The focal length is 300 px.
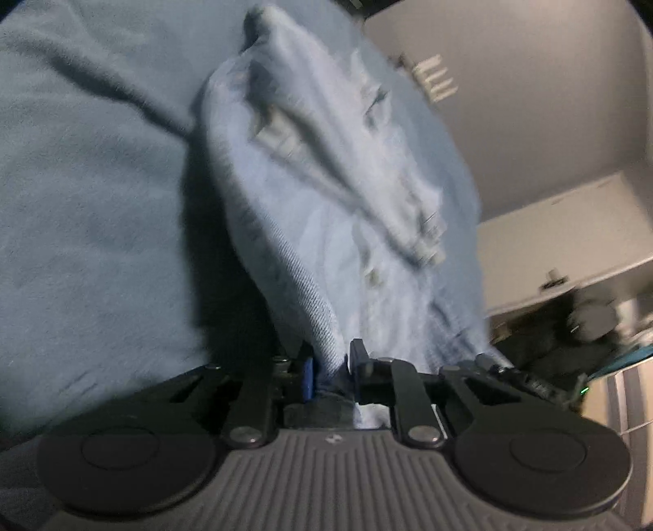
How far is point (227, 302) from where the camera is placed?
0.707 feet

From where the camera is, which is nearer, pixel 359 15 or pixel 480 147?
pixel 359 15

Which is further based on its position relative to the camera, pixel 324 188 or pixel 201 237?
pixel 324 188

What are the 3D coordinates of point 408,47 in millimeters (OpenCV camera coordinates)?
(499, -1415, 1445)

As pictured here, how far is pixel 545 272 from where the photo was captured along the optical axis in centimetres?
242.3

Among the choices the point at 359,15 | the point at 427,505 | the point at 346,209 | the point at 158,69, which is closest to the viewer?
the point at 427,505

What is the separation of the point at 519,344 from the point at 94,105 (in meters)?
2.517

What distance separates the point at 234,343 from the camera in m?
0.212

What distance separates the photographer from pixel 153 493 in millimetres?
37

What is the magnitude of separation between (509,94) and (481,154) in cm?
59.0

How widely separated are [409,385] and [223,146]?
193mm

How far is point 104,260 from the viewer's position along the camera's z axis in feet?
0.460

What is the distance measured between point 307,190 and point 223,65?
6.22 inches

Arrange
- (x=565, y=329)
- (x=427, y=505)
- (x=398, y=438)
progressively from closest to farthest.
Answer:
1. (x=427, y=505)
2. (x=398, y=438)
3. (x=565, y=329)

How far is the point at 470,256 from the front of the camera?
2.802 ft

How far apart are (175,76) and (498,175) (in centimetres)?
275.5

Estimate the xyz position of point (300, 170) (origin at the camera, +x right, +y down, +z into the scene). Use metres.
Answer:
(-0.028, -0.109, 0.300)

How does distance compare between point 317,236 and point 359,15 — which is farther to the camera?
point 359,15

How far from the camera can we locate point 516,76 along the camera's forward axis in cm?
147.7

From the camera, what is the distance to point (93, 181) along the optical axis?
0.135 meters

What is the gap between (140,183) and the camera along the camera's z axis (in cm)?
16.5

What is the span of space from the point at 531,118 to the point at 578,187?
124.3 centimetres

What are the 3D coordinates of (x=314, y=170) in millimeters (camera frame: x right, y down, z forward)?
(-15, -112, 311)
